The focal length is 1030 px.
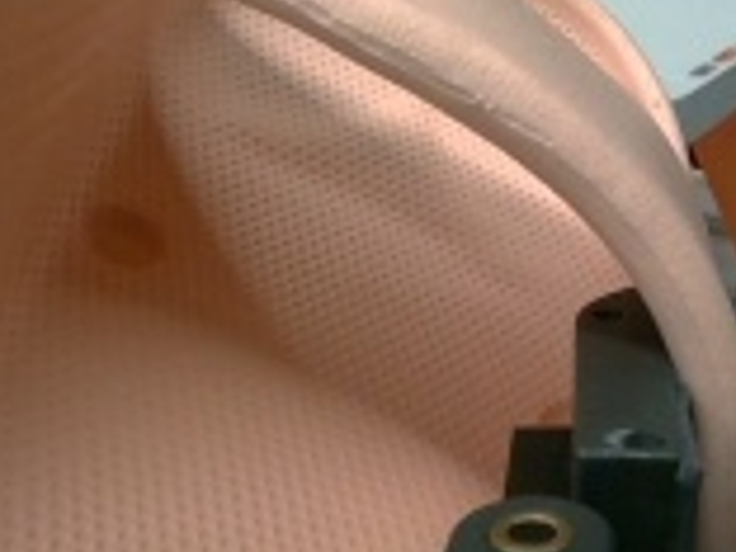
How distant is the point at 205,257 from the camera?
0.175 m

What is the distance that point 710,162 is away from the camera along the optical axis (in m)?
0.257

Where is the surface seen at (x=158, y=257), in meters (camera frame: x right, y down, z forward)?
(-0.032, -0.003, 0.175)

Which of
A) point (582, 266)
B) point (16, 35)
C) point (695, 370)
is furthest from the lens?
point (582, 266)

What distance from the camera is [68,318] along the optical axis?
169 millimetres

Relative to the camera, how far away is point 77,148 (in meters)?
0.158

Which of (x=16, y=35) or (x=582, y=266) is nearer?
(x=16, y=35)

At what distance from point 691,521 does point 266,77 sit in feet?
0.369

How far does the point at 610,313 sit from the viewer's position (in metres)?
0.102

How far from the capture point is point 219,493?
163 mm

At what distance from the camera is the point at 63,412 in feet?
0.530

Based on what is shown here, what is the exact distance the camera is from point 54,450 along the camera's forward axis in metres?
0.158

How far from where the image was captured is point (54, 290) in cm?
16.8

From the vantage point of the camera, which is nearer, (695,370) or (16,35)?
(695,370)

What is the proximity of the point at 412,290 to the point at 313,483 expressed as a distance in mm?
34

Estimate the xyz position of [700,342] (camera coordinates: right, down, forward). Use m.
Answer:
(0.029, 0.006, 0.085)

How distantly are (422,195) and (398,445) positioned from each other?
41mm

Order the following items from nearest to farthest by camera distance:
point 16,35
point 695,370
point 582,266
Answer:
point 695,370 → point 16,35 → point 582,266

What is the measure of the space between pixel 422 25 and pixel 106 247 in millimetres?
100

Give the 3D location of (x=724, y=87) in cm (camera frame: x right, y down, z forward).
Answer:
(8.6, -4.6, 23.7)

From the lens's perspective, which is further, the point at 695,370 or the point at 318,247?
the point at 318,247

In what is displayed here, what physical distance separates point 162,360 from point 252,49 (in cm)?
5.1

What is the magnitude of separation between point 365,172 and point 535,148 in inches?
3.35
